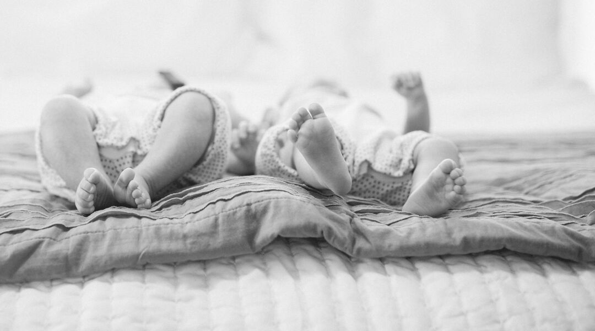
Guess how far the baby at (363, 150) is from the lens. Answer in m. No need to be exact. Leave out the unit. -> 0.85
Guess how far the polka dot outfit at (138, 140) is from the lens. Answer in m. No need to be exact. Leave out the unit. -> 0.85
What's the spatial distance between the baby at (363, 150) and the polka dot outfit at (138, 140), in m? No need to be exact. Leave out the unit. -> 0.23
